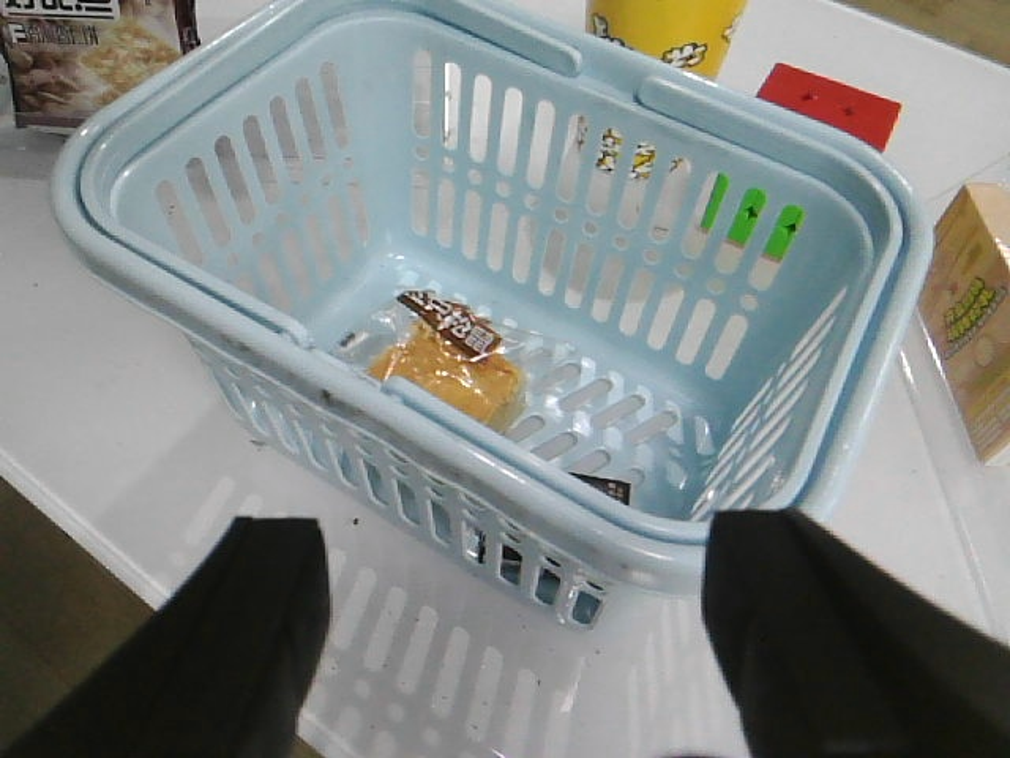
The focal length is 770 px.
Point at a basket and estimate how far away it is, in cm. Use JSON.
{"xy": [720, 253], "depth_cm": 39.6}
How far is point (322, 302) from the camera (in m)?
0.486
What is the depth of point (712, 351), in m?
0.442
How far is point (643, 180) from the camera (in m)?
0.401
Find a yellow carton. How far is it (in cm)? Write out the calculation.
Pixel: (966, 307)
Edges: (965, 187), (965, 422)
Size in pixels = 422 - 187 = 235 px
True size ≈ 14.5 cm
Distance = focal length × true size / size in pixels = 770 × 14.5 / 235 = 47.5 cm
